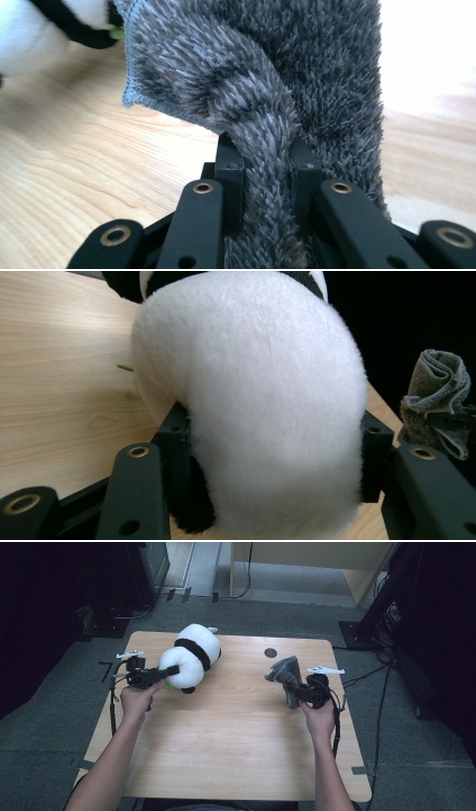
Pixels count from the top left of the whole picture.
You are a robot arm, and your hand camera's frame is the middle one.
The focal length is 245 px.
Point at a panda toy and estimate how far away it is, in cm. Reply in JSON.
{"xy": [252, 383], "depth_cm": 7.6}
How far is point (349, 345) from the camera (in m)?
0.084
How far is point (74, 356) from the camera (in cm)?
20.3
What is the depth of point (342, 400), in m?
0.078
